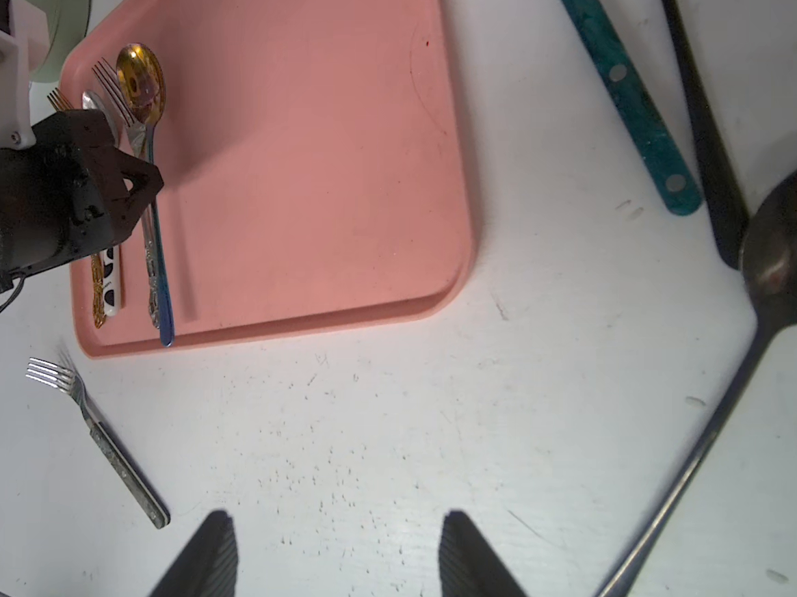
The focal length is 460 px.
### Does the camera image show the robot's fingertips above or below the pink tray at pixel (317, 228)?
In the camera image, the robot's fingertips are below the pink tray at pixel (317, 228).

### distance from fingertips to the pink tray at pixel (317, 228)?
198 mm from the fingertips.

